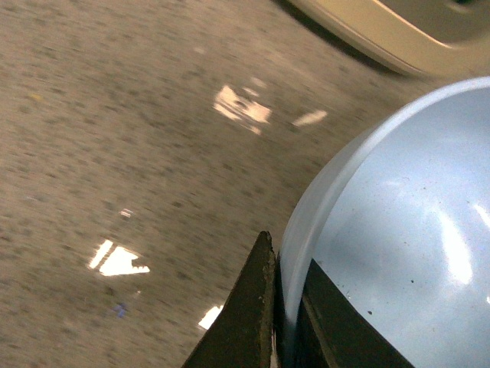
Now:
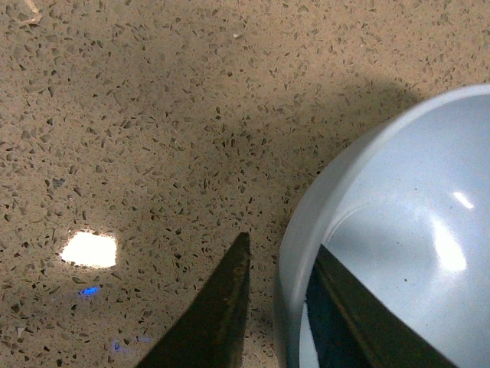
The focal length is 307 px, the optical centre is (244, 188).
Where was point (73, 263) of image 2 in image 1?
out of view
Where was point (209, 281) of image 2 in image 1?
on the gripper
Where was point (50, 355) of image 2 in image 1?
out of view
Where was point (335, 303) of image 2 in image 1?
on the gripper
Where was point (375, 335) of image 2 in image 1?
on the gripper
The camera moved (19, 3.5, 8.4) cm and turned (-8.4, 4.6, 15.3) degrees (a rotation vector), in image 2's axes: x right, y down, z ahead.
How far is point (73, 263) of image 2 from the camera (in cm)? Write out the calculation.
Same point in image 1: out of view, so can't triangulate
Depth by eye: about 10.5 cm
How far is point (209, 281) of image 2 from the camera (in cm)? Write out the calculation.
Same point in image 1: it moves with the camera, so can't triangulate
Depth by eye: about 7.5 cm
